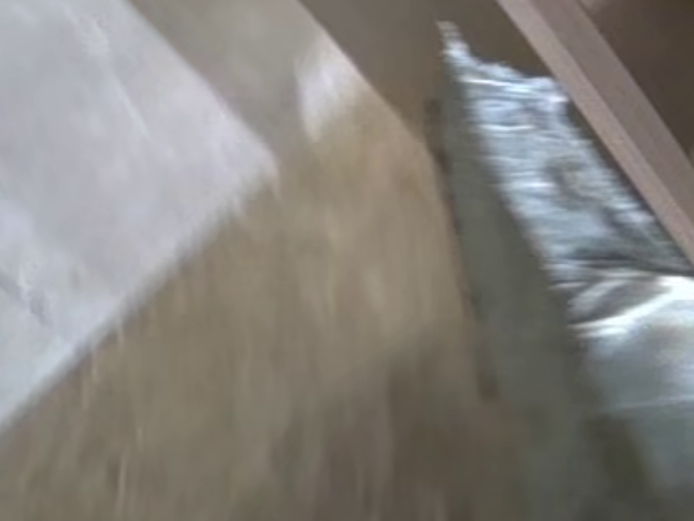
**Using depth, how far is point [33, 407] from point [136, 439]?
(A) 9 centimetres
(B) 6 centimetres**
A

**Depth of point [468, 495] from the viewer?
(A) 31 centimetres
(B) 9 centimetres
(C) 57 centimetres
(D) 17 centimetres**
C

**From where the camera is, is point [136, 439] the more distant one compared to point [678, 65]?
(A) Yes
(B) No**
A

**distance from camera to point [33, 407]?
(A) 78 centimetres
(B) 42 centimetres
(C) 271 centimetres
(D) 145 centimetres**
A

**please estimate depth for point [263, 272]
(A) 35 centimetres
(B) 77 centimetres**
B

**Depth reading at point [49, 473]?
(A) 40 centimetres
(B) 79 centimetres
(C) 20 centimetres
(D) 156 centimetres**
B

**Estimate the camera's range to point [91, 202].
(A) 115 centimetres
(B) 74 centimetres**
B

